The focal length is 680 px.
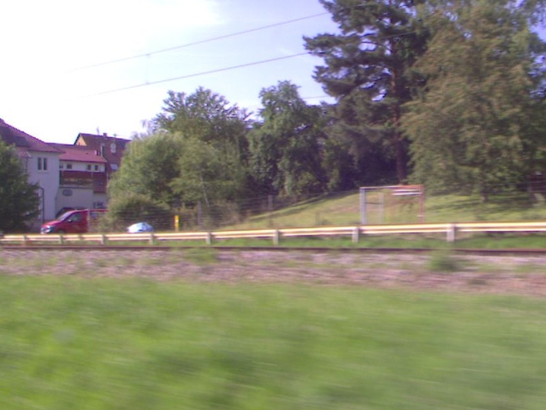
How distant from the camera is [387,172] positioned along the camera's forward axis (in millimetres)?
55127

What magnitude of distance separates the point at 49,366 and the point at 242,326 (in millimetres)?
1905

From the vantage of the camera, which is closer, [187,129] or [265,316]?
[265,316]

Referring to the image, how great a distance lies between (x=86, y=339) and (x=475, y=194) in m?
37.9

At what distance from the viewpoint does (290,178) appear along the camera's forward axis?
53.5 m

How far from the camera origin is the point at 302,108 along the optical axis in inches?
2135

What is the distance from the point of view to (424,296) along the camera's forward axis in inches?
363

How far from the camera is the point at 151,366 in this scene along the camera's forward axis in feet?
19.3

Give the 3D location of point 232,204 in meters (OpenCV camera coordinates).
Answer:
(-3.00, -0.03, 56.27)

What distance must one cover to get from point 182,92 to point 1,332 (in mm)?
59987

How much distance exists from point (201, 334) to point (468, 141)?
97.4 feet

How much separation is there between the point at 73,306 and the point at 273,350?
13.0 ft

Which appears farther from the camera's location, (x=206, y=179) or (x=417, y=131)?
(x=206, y=179)

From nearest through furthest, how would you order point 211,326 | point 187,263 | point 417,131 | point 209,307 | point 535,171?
1. point 211,326
2. point 209,307
3. point 187,263
4. point 535,171
5. point 417,131

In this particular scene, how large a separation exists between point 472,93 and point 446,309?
91.1 feet

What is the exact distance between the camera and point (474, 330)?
6059 mm

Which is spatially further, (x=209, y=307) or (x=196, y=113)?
(x=196, y=113)

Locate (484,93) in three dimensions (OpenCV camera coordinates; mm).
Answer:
(10533, -5396, 32846)

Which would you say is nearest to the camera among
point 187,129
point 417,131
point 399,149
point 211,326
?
point 211,326

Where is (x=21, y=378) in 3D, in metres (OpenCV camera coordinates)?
(-1.94, 1.33, 5.83)

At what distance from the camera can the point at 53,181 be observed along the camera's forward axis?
81.0 m

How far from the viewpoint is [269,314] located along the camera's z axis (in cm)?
759

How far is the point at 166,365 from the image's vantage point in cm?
599
